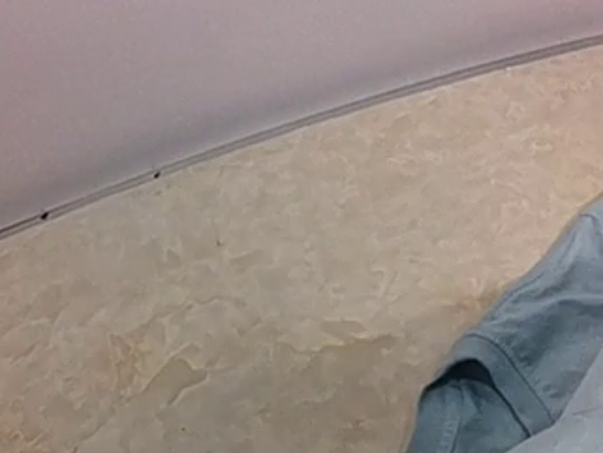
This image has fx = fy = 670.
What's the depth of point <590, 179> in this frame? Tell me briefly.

From the lens, point <590, 179> is about 0.476 m away.

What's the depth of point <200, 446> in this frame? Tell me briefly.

From the lens, point <200, 446> is about 0.376 m away.

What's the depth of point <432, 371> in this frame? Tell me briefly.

From the lens, point <432, 371> is about 0.388 m away.

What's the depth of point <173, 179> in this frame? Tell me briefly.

From the lens, point <173, 179> is about 0.536 m away.

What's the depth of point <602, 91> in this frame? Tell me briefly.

From the lens, point <602, 91> is about 0.546 m away.

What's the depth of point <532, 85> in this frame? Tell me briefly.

From the lens, point <532, 85> is about 0.559 m away.

